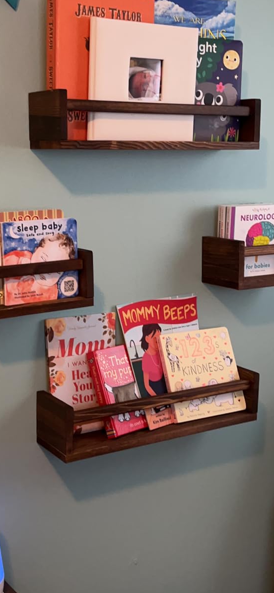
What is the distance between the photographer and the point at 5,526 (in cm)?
159

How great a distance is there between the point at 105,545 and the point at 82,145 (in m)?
0.90

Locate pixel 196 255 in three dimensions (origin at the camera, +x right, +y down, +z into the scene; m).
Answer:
(0.14, -0.10, 1.81)

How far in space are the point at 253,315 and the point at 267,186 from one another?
32cm

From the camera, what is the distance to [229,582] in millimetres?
2018

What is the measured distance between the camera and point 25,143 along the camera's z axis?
1.50 meters

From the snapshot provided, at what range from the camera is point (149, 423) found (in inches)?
63.6

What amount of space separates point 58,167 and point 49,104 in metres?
0.17

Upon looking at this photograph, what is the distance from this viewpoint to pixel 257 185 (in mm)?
1902

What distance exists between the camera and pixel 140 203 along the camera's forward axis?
5.56ft

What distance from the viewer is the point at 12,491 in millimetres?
1593

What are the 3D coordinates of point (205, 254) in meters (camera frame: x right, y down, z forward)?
(0.16, -0.10, 1.81)

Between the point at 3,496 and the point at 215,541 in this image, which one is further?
the point at 215,541

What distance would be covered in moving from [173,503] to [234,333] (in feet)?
1.42

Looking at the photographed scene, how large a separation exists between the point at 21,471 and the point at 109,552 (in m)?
0.32

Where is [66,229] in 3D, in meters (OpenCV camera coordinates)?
(-0.14, -0.13, 1.47)

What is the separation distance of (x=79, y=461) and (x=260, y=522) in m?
0.64

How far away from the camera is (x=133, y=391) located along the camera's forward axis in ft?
5.32

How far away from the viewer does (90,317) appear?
1635 mm

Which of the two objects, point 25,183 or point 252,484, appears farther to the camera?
point 252,484
